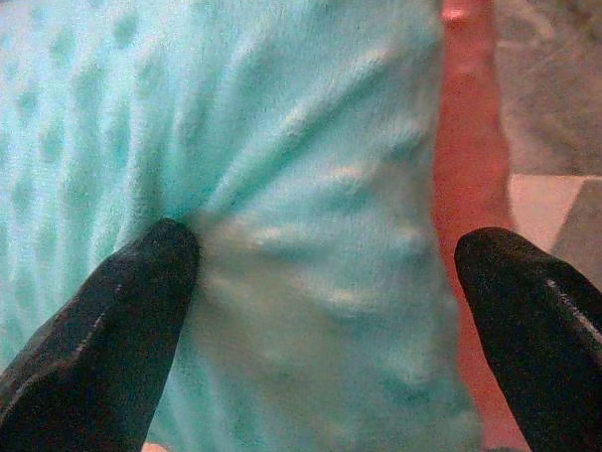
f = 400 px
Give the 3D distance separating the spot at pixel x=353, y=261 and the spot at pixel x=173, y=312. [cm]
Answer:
~4.0 centimetres
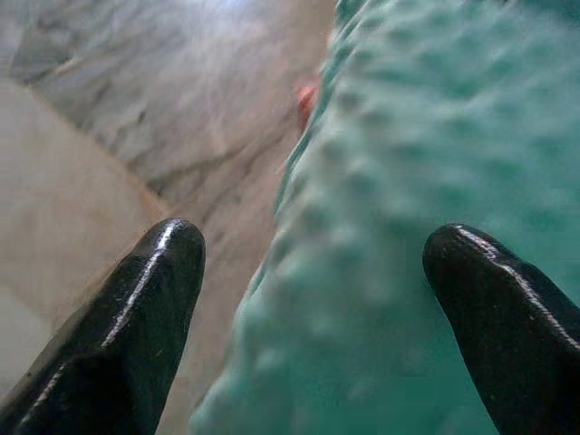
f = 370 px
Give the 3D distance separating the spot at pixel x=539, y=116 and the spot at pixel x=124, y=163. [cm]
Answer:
~60.5 centimetres
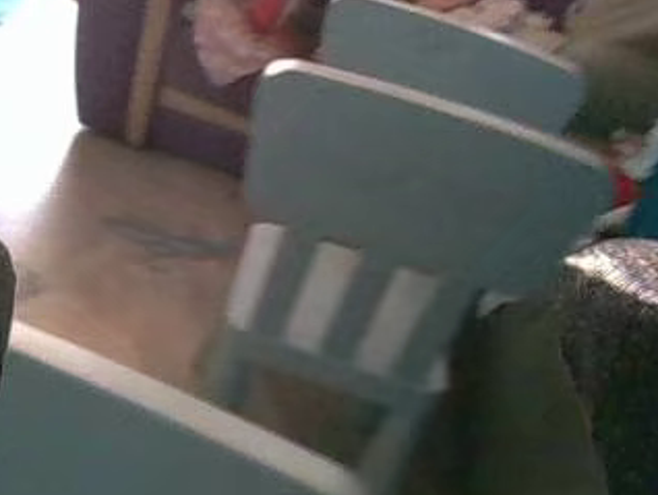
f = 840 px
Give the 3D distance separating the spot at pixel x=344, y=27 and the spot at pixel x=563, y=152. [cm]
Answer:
~45.4 centimetres
